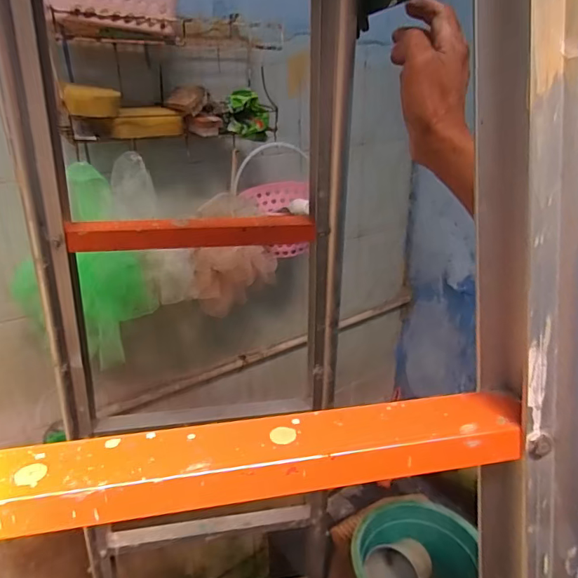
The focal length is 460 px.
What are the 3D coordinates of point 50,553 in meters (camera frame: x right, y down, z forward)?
(-0.567, 0.629, 1.088)

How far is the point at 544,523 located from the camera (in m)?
0.210

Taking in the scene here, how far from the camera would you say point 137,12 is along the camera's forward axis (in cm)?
70.3

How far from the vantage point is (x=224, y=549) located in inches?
56.27

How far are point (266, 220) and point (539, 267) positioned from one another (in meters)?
0.356

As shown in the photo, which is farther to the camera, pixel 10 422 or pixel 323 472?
pixel 10 422

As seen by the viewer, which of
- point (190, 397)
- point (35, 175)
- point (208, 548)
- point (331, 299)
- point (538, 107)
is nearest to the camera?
point (538, 107)

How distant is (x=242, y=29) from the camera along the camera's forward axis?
0.938m

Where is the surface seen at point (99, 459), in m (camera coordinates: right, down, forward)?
(-0.075, 0.067, 0.181)

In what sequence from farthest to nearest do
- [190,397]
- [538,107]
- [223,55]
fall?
[190,397], [223,55], [538,107]

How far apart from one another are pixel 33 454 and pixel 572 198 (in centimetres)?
23.6

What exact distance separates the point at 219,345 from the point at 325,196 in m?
0.748

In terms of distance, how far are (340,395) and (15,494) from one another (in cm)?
142.4

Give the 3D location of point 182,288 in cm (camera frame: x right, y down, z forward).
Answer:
(-19.8, -0.1, 85.3)

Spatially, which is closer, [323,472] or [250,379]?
[323,472]

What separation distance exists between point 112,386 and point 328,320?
0.649 metres

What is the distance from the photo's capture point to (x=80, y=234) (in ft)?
1.541

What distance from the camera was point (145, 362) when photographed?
1084mm

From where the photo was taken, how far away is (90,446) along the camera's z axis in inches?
7.41

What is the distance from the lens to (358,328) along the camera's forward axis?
1.475 m

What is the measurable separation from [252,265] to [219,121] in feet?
0.901

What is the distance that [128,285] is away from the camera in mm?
763

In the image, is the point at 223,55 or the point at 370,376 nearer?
the point at 223,55
